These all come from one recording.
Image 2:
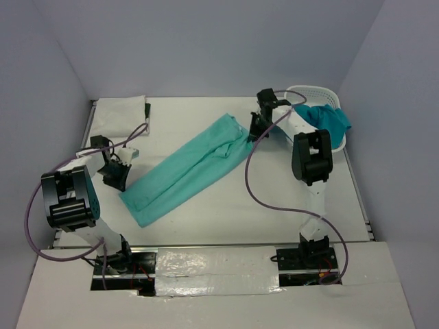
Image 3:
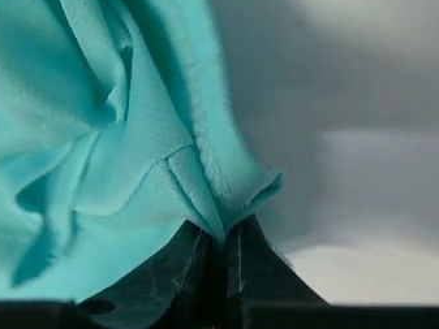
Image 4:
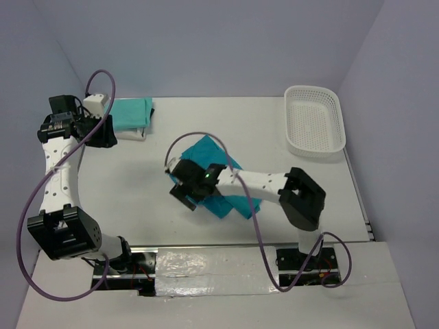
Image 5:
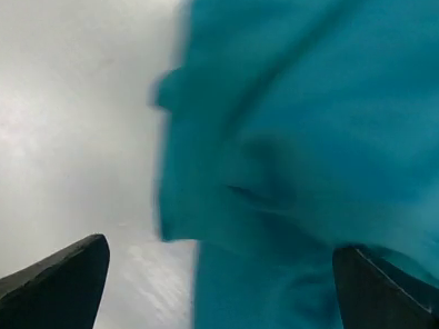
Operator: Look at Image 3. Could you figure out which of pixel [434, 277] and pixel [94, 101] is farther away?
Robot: Pixel [434, 277].
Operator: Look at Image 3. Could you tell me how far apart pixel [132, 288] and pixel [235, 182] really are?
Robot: 2.3 inches.
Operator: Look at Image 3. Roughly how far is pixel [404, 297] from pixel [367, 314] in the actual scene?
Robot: 6.9 inches.
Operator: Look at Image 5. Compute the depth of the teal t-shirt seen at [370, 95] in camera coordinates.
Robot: 7.0 inches.
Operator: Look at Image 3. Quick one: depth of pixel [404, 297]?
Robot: 7.5 inches.
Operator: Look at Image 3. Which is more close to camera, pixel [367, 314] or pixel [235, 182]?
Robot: Pixel [367, 314].
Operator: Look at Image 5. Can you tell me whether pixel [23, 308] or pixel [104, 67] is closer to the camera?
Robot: Pixel [23, 308].
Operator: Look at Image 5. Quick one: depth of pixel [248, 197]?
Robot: 7.7 inches.
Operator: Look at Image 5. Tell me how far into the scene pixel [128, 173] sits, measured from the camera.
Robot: 7.9 inches.
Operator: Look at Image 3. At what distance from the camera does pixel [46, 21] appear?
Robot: 5.8 inches.
